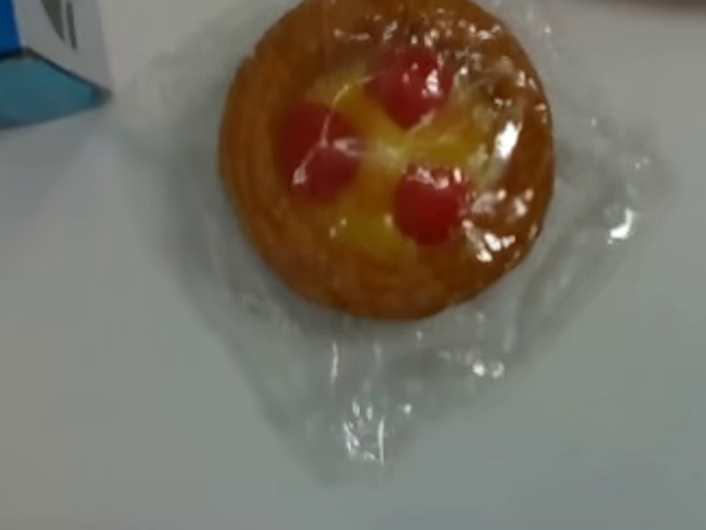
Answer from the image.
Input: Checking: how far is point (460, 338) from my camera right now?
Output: Approximately 12.3in.
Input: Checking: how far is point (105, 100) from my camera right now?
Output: Approximately 12.7in.
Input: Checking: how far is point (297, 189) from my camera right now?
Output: Approximately 11.6in.
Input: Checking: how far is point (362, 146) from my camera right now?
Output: Approximately 11.5in.
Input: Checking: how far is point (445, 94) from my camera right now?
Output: Approximately 11.5in.
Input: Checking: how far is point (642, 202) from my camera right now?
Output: Approximately 12.3in.
